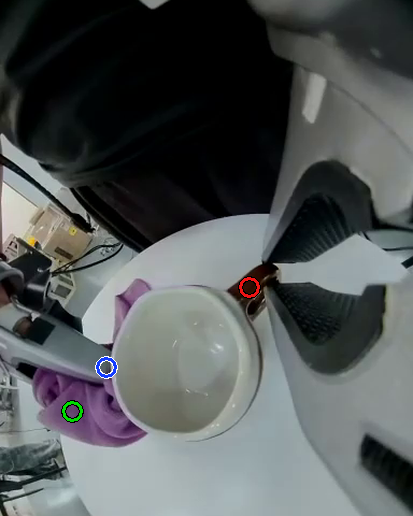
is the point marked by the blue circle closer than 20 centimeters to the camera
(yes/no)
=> Yes
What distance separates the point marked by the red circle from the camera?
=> 9.3 centimeters
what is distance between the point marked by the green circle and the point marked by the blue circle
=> 4.1 centimeters
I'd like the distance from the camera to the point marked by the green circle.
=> 5.7 centimeters
